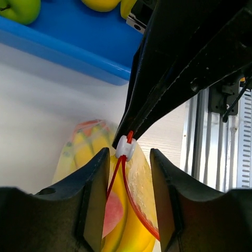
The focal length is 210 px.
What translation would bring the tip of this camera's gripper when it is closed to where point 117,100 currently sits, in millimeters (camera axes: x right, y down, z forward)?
(-21, -70, 261)

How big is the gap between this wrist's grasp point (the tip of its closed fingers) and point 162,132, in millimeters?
277

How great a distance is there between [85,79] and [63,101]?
0.203 feet

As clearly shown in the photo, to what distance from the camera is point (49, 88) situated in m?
0.391

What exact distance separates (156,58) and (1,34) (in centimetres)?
32.0

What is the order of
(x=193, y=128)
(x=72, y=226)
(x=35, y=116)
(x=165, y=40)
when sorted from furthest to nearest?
1. (x=193, y=128)
2. (x=35, y=116)
3. (x=165, y=40)
4. (x=72, y=226)

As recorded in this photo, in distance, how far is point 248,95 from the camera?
469mm

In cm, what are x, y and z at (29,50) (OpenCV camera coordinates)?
(-17.2, -13.4, 36.8)

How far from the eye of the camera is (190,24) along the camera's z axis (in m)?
0.085

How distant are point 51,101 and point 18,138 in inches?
3.42

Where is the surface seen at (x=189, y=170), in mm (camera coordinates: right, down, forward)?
(131, 92, 415)

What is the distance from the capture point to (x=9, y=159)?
35.9 cm

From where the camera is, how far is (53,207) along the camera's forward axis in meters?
0.047

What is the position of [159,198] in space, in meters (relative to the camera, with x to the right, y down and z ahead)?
(0.018, 0.039, 0.110)

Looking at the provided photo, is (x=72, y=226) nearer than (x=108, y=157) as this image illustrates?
Yes

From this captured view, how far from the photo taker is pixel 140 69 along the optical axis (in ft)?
0.371

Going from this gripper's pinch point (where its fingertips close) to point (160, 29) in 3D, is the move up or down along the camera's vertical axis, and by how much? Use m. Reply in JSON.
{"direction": "up", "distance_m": 0.065}

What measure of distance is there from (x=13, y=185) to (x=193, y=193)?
363 mm

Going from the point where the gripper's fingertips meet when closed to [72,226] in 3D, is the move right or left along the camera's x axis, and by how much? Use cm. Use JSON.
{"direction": "left", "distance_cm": 2.0}

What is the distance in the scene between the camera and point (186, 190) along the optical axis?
0.076 m

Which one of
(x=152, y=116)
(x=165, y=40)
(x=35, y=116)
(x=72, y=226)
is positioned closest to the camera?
(x=72, y=226)

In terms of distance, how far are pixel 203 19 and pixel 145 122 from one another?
0.069m

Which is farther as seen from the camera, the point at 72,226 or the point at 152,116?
the point at 152,116

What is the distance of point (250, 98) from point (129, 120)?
44.4cm

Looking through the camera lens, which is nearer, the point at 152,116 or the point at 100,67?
the point at 152,116

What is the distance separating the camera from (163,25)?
9.1 cm

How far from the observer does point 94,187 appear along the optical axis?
90 mm
